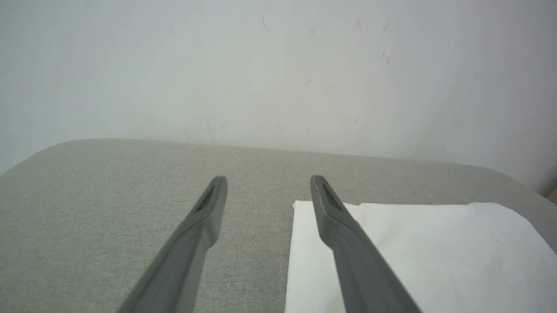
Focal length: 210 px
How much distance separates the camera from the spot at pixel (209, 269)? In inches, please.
7.9 in
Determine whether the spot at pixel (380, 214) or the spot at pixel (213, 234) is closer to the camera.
The spot at pixel (213, 234)
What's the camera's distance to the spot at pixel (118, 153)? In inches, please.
14.8 in
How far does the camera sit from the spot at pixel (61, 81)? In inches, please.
19.2 in
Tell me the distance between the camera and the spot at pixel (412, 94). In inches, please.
22.4 in
